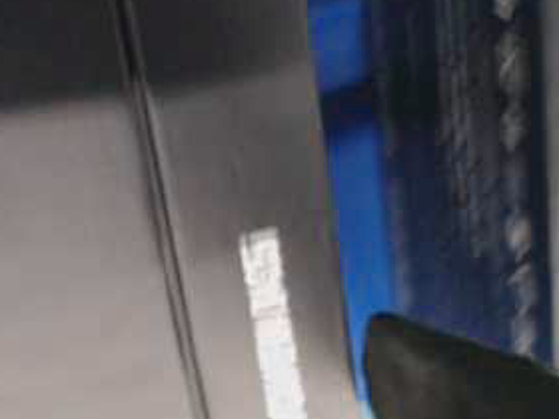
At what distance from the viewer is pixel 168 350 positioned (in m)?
0.147

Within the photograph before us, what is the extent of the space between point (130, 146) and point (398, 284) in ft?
0.388

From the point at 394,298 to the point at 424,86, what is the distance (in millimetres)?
48

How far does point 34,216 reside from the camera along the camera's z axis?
0.138 metres

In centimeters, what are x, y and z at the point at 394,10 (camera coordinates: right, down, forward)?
(1.9, -3.3, 22.1)

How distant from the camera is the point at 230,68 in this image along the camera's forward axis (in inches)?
5.28

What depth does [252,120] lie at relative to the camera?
0.449ft

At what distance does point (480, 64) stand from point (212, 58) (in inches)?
2.50

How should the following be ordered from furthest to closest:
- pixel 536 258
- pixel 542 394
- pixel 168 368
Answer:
pixel 536 258 → pixel 168 368 → pixel 542 394

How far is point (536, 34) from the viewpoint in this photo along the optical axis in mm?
158

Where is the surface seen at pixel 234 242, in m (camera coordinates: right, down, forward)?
(-0.005, 0.004, 0.142)

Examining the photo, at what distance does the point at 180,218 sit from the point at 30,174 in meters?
0.017

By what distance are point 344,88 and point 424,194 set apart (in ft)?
0.076

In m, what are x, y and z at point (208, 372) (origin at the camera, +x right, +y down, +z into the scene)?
(-0.008, 0.019, 0.149)

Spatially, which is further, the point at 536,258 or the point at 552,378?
the point at 536,258

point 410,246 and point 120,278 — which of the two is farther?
point 410,246

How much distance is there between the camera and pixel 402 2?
21.9 cm

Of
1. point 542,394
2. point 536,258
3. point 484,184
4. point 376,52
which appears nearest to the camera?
point 542,394

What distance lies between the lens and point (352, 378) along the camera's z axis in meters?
0.152

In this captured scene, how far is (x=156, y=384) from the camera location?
149 mm

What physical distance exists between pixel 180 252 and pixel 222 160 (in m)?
0.012

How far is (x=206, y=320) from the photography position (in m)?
0.146

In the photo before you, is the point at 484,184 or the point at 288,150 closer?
the point at 288,150
